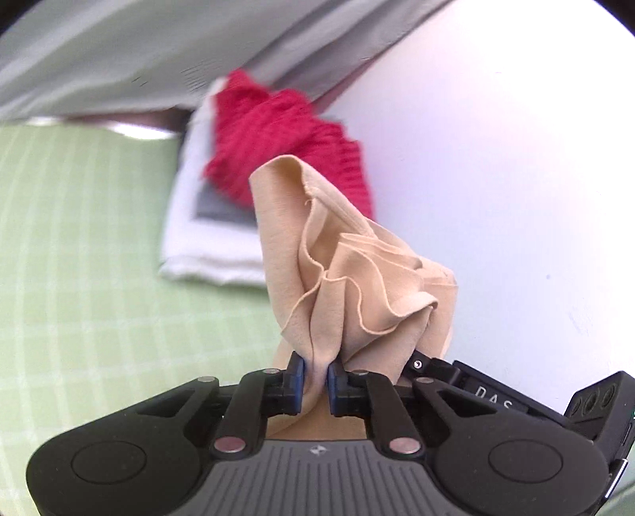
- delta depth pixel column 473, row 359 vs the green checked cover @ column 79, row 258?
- approx. 0.114 metres
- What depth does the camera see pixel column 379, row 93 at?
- approx. 0.414 metres
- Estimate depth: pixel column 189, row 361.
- approx. 0.272 metres
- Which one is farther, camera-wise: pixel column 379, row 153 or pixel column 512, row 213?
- pixel column 379, row 153
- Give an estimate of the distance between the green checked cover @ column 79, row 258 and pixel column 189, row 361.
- approx. 0.166 metres
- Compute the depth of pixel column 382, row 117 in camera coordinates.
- approx. 0.415 metres
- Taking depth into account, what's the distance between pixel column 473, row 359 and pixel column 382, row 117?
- approx. 0.393 metres
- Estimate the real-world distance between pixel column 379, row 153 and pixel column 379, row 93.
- approx. 0.116 metres
